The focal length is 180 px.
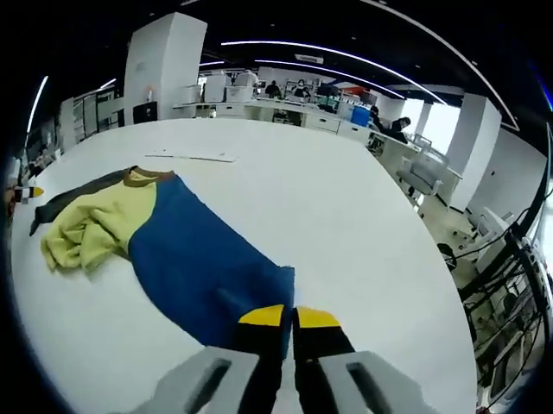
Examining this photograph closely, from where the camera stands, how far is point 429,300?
172mm

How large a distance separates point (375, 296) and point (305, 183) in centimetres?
24.5

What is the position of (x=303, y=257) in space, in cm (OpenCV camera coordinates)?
(2.1, 4.1, 20.9)

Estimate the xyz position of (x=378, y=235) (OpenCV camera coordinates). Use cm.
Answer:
(14.7, 2.1, 26.3)

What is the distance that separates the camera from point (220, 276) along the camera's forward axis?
0.167 meters

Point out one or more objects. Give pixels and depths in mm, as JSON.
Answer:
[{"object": "garment", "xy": [190, 259], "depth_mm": 175}]

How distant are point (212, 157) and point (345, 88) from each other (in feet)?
23.241

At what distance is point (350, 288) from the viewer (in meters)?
0.183

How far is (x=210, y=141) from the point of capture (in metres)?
0.486

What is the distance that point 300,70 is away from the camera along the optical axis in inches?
192.28

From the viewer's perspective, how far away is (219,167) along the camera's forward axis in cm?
35.5

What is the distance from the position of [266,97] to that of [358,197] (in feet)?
17.809

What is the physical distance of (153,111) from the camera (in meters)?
1.702

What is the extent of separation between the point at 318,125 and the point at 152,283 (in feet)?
7.314

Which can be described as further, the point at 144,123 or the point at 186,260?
the point at 144,123

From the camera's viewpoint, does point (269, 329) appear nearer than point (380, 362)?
No

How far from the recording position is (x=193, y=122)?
29.29 inches
